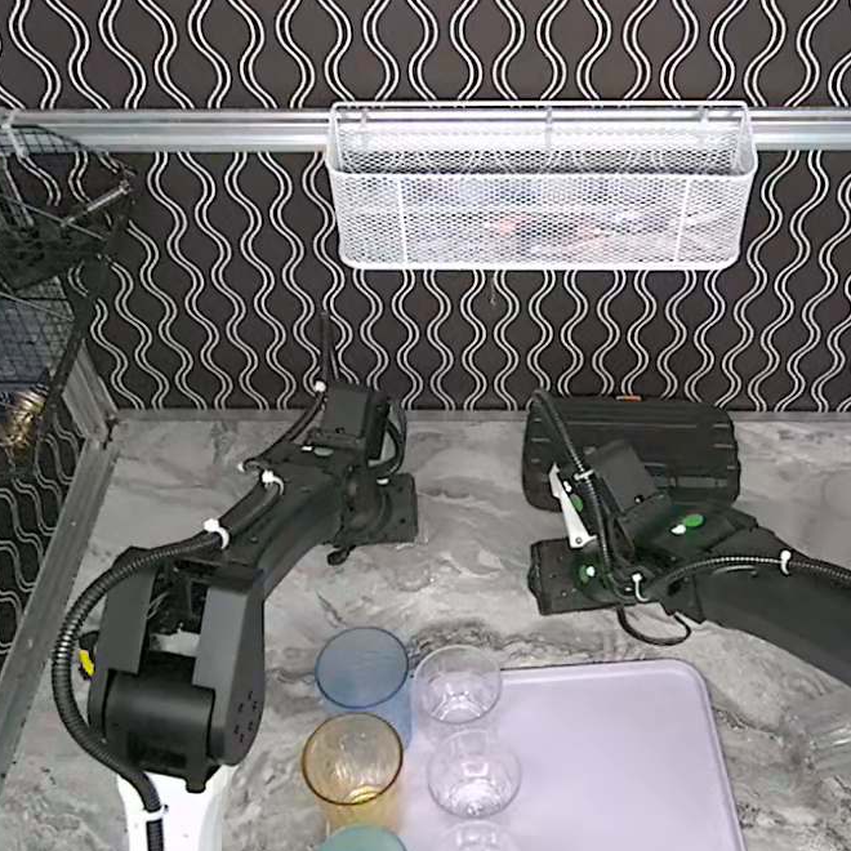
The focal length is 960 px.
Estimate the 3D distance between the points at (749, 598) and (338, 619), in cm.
53.7
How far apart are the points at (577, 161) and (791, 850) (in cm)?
63.8
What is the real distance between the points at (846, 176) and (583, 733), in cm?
64.4
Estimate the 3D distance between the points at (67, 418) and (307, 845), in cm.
66.5
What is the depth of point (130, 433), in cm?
121.8
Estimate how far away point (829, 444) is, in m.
1.21
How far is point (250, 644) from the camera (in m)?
0.59
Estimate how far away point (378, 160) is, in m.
0.95
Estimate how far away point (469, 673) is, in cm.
94.0
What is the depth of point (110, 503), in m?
1.16
